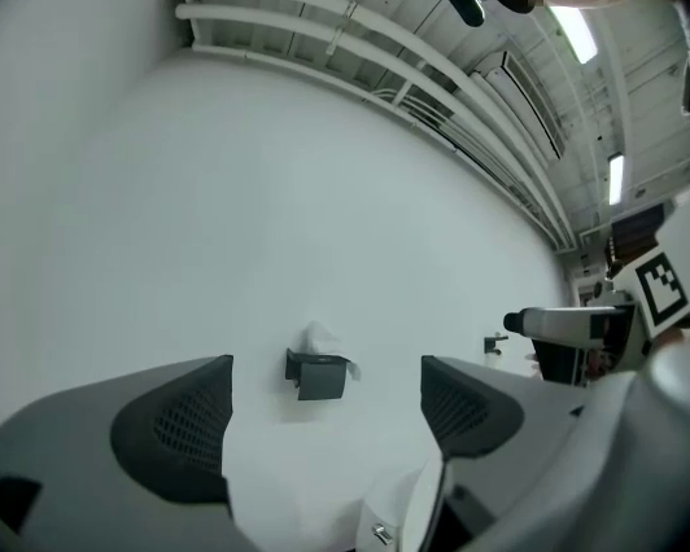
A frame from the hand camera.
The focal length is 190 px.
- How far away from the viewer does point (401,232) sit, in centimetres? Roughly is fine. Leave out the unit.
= 77
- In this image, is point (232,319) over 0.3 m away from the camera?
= yes
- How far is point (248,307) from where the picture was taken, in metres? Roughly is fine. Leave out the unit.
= 0.49
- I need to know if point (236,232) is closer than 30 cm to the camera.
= no
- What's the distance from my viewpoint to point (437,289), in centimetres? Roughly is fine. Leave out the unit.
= 82
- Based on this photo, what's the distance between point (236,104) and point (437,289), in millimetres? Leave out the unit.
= 1130
